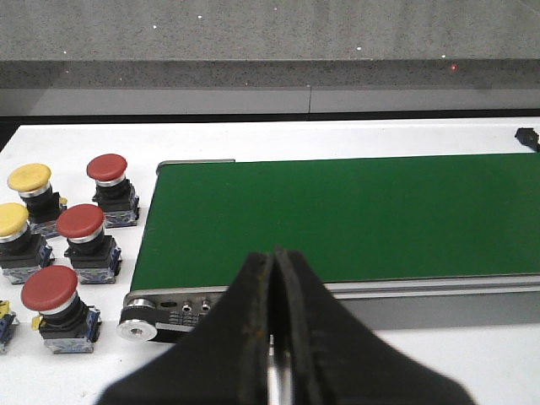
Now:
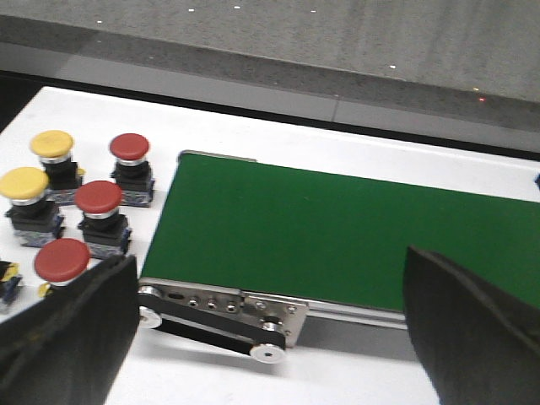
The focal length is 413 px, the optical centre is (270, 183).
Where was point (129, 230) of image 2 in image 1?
[118, 250]
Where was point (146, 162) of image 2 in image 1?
[126, 180]
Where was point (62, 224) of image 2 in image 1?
[51, 256]
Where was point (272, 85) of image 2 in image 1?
[242, 86]
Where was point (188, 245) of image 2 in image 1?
[175, 252]
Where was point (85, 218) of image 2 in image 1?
[70, 244]
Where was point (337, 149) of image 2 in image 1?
[318, 139]
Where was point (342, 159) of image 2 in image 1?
[324, 148]
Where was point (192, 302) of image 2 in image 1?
[186, 307]
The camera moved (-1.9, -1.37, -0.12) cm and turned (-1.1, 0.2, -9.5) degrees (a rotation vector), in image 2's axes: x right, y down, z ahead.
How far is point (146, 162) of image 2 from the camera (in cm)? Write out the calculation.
In image 1: (126, 180)
Lens distortion: small
Corrected for the turn = (126, 180) rotated by (1.1, -0.2, 9.5) degrees = (127, 148)
Parallax in x = 127 - 146 = -19 px
Pixels from centre = 127 - 270 = -143 px
Depth = (focal length * move right - pixels from centre * move ahead) / parallax = (413 * (-1.9) - (-143) * (-0.12)) / (-19) = (-784.7 - 17.16) / (-19) = -801.86 / (-19) = 42.2 cm
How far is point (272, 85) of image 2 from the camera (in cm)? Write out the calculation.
In image 1: (242, 86)
Lens distortion: small
Corrected for the turn = (242, 86) rotated by (1.1, -0.2, 9.5) degrees = (258, 74)
Parallax in x = 258 - 272 = -14 px
Pixels from centre = 258 - 270 = -12 px
Depth = (focal length * move right - pixels from centre * move ahead) / parallax = (413 * (-1.9) - (-12) * (-0.12)) / (-14) = (-784.7 - 1.44) / (-14) = -786.14 / (-14) = 56.2 cm
